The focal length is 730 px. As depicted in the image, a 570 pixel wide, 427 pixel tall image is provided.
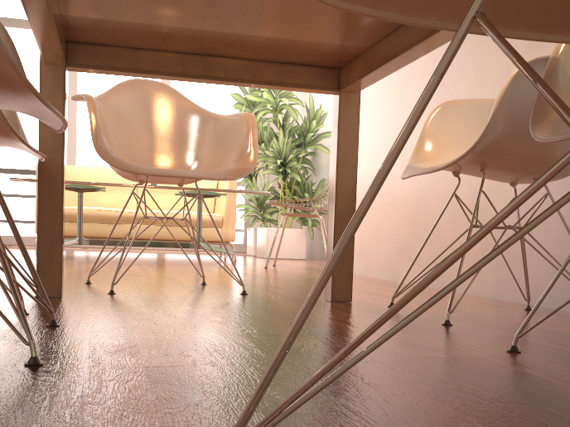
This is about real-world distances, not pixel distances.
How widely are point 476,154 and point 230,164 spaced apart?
1.07 m

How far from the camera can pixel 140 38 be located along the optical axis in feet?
7.30

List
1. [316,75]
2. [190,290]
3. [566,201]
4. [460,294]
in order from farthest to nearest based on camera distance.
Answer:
[460,294]
[190,290]
[316,75]
[566,201]

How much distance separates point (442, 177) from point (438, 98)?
39 centimetres

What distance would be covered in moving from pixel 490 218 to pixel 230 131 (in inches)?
43.7

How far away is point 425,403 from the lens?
0.95 m

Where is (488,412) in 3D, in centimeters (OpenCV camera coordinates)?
(26, 25, 91)

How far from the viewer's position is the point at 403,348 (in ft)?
4.72

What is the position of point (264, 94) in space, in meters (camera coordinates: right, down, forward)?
(-0.19, -1.12, 7.07)

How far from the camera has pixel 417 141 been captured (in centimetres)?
246

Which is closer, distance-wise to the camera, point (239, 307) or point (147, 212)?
point (239, 307)

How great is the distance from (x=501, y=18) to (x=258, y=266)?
4734mm

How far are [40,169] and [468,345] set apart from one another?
142cm

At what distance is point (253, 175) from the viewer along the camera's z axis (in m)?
8.16

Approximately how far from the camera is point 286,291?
114 inches

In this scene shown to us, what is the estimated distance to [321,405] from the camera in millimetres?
918

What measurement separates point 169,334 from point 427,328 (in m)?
0.66

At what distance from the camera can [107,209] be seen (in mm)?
6620

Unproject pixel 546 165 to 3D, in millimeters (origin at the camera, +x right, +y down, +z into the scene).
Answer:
(720, -132, 2026)

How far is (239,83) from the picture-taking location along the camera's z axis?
7.95 ft

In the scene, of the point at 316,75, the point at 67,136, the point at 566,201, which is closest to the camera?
the point at 566,201

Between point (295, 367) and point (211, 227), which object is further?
point (211, 227)

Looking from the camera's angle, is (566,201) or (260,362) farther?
(260,362)
